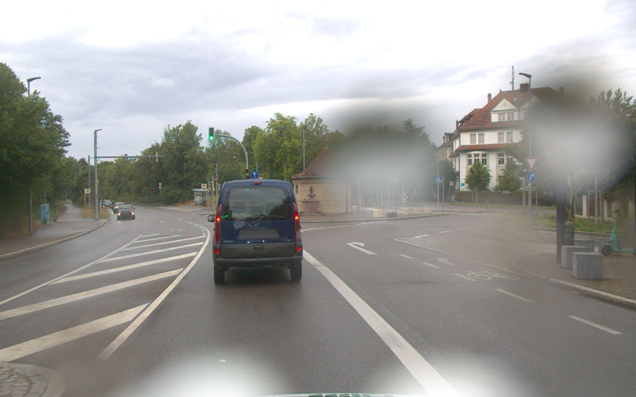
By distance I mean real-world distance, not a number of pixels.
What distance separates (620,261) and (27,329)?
493 inches

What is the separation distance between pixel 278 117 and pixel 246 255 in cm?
6547

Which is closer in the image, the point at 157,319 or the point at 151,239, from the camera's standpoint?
the point at 157,319

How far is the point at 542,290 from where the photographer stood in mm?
9167

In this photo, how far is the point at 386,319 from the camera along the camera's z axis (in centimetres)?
678

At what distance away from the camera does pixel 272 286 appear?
927 centimetres

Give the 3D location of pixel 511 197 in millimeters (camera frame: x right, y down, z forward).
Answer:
(26793, 224, 76161)

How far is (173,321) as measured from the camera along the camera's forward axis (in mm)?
6731

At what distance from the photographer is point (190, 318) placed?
22.9 feet

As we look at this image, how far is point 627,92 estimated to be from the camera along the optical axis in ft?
133

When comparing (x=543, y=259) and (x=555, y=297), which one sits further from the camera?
(x=543, y=259)

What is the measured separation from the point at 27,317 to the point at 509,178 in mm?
76632

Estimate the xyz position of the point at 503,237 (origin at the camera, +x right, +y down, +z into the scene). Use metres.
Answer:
(7.45, 1.68, 22.15)

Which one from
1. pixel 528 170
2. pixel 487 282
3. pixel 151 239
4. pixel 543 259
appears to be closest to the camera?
pixel 487 282

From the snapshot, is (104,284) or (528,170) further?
(528,170)

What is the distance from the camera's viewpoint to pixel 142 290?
30.2 ft

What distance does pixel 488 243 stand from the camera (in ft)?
63.0

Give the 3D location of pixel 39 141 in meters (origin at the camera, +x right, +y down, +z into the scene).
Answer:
(-14.36, -2.58, 27.08)

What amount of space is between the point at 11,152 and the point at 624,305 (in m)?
26.8

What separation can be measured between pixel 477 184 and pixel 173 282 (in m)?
69.2

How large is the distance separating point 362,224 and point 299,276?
21266 mm

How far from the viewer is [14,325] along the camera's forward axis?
691 centimetres

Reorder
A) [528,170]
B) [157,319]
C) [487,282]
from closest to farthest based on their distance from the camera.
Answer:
[157,319]
[487,282]
[528,170]
